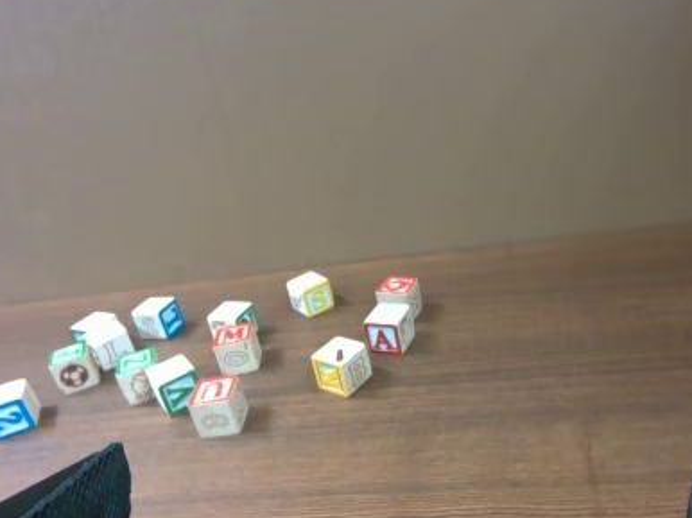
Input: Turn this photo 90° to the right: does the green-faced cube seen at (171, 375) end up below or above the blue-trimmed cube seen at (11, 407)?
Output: below
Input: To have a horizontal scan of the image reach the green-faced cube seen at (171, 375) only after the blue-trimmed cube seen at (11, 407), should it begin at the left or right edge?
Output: left
